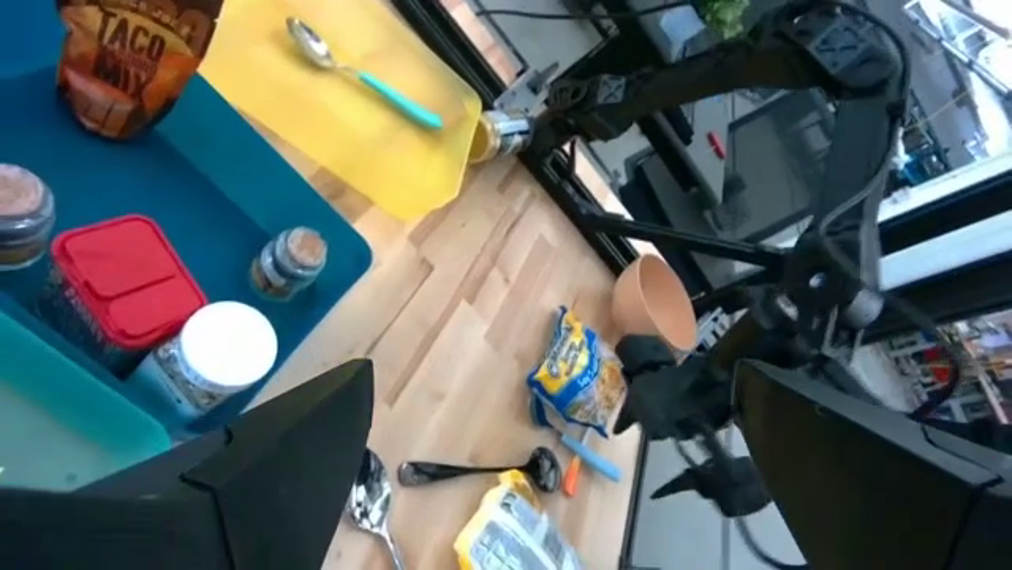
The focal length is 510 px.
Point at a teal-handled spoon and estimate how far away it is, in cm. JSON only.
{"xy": [310, 45], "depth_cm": 50.2}
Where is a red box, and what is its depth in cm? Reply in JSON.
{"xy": [124, 295], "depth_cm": 25.3}
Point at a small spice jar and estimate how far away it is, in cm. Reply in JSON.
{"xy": [290, 262], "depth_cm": 35.8}
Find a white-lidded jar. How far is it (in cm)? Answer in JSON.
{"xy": [219, 355], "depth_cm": 24.8}
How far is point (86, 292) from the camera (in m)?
0.247
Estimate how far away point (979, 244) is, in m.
3.306
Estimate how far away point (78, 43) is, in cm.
30.6
